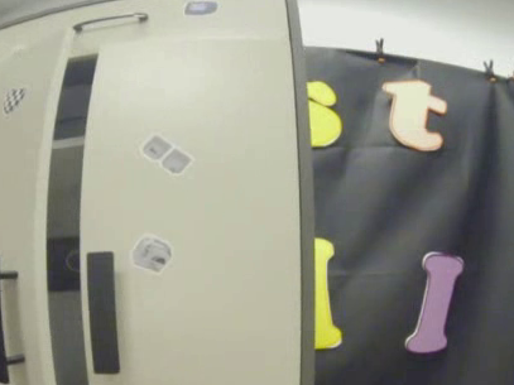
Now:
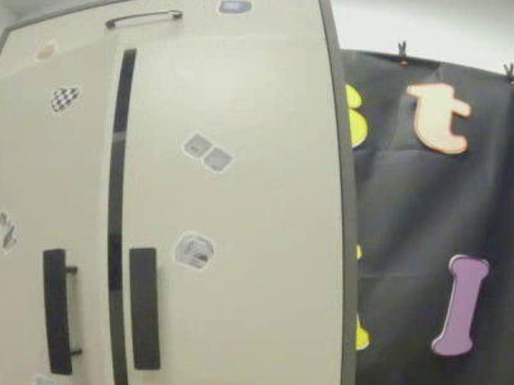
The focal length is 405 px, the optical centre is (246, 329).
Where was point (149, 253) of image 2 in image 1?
[107, 256]
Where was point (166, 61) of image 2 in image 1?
[127, 63]
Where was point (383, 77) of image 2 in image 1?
[359, 75]
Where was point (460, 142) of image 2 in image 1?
[435, 139]
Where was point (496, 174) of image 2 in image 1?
[473, 171]
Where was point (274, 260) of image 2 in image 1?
[231, 262]
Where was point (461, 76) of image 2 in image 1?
[439, 73]
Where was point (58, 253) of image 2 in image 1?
moved
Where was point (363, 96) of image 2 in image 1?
[337, 94]
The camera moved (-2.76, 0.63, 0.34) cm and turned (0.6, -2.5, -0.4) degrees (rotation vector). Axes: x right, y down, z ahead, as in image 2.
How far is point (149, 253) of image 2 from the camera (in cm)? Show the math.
In image 1: (107, 256)
Lens distortion: too large to triangulate
Depth ≈ 41.2 cm
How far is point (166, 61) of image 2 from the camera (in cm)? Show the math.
In image 1: (127, 63)
Lens distortion: too large to triangulate
Depth ≈ 39.6 cm
